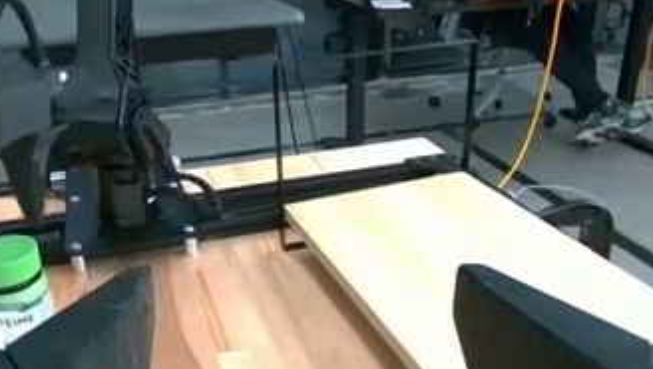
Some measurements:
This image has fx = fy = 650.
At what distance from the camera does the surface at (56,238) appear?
About 23.4 in from the camera.
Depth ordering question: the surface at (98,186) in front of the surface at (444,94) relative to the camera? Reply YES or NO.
YES
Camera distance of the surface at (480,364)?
Around 3.9 in.
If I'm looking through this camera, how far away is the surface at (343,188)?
I'd say 28.0 in.
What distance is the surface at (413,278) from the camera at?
Maybe 19.4 in.
